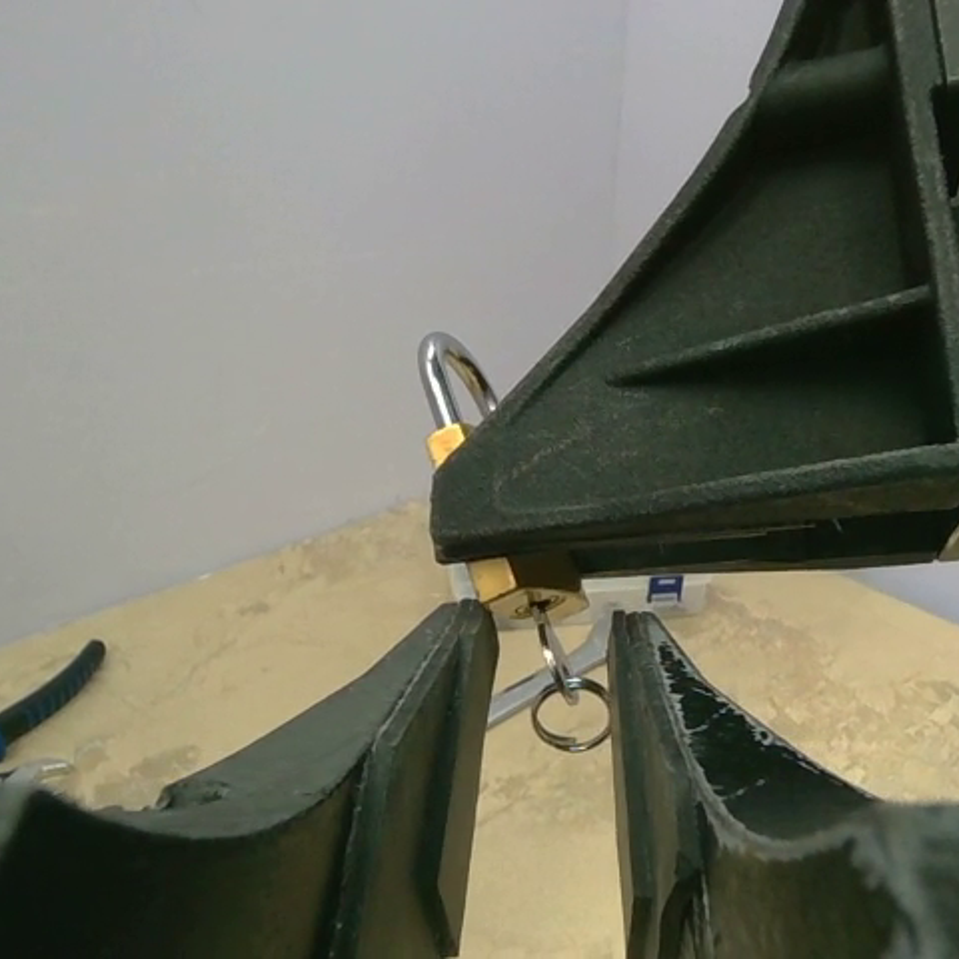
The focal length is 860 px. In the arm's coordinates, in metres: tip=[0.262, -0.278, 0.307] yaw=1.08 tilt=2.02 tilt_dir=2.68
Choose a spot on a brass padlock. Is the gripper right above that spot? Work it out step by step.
Brass padlock: pixel (526, 584)
Where the gripper would land: (548, 627)
Gap right in the picture ≈ -0.003 m
Gap up in the picture ≈ -0.006 m, ignoring height (the point only appears above the landing spot because of the viewpoint)
Picture right, in the arm's axes = (cos(yaw), sin(yaw)) = (cos(1.08), sin(1.08)) = (0.471, 0.882)
Picture up, in the arm's axes = (-sin(yaw), cos(yaw)) = (-0.882, 0.471)
Move = gap right * picture right + gap up * picture up = -0.003 * (0.471, 0.882) + (-0.006) * (-0.882, 0.471) = (0.004, -0.005) m
Goal = tip + move = (0.262, -0.278) + (0.004, -0.005) = (0.266, -0.283) m
Length of the move = sqrt(0.004^2 + (-0.005)^2) = 0.006 m
Lined up (within 0.02 m)? 0.006 < 0.02, so yes
